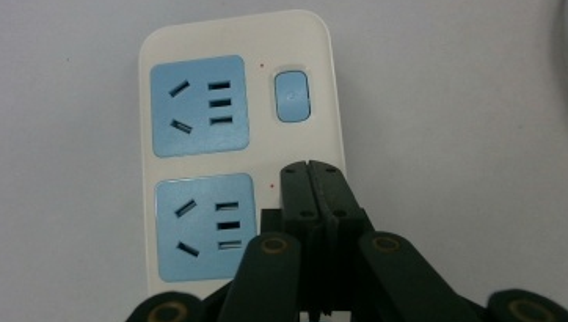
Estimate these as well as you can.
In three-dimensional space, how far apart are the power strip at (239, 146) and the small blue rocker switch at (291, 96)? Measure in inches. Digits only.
1.0
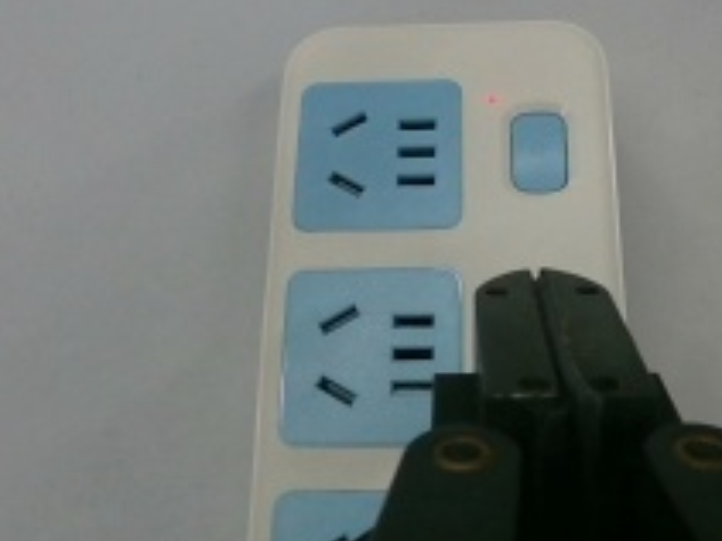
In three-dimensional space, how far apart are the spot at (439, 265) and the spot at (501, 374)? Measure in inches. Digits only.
2.5
